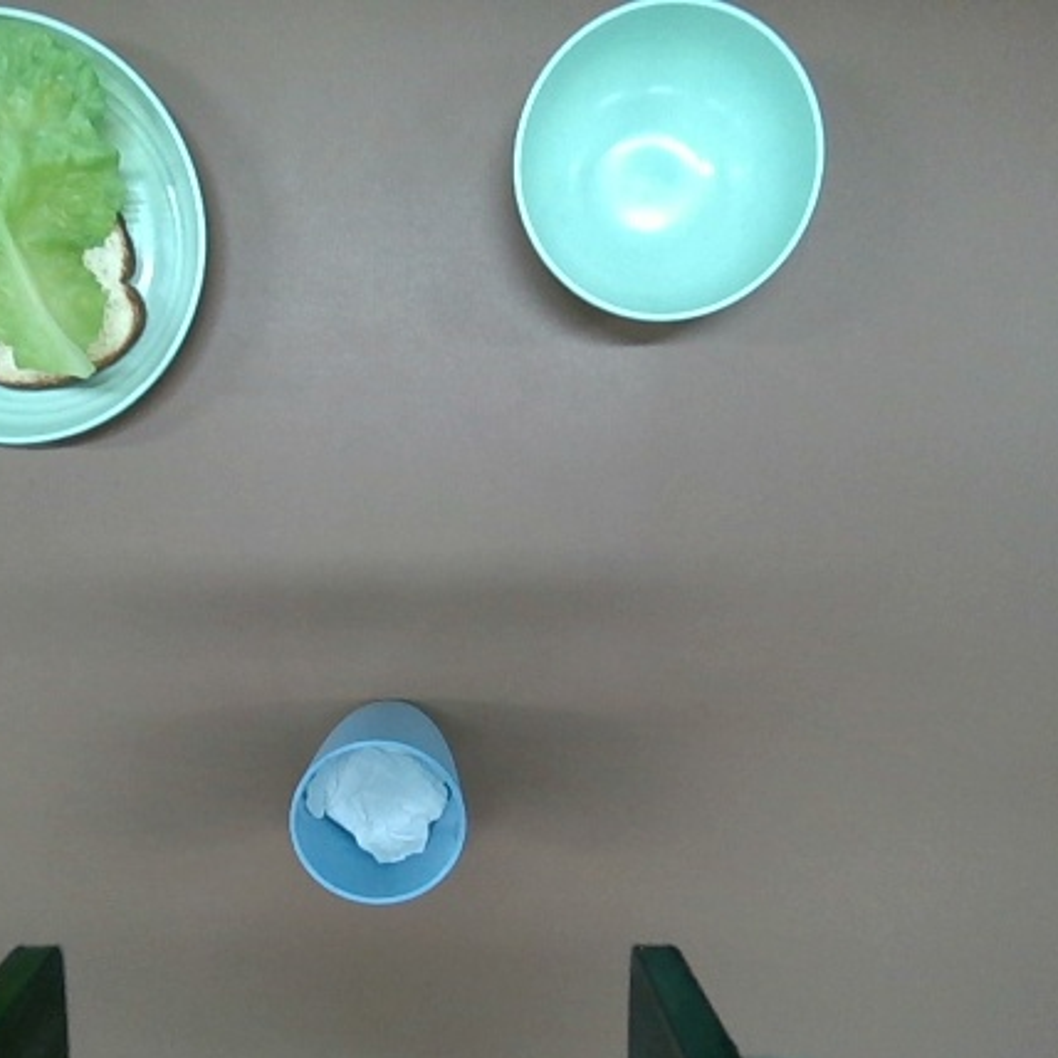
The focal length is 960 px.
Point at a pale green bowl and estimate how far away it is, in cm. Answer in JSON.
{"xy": [668, 149], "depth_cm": 45.4}
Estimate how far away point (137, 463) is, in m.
0.50
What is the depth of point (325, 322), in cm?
48.4
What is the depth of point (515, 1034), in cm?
56.2
